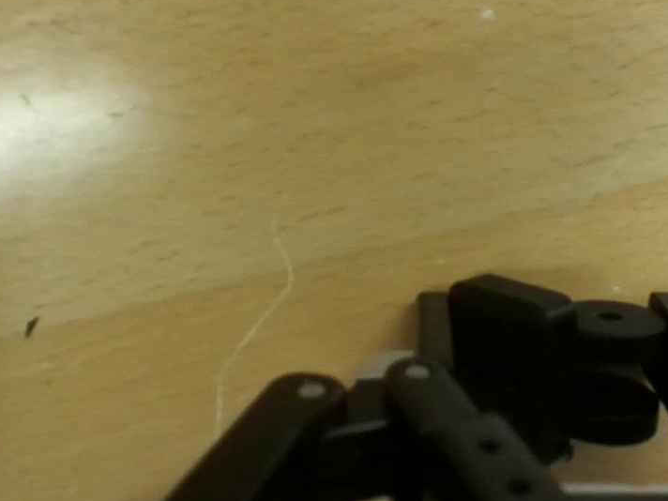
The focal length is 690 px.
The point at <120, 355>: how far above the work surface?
approx. 0.000 m
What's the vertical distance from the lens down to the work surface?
approx. 0.162 m
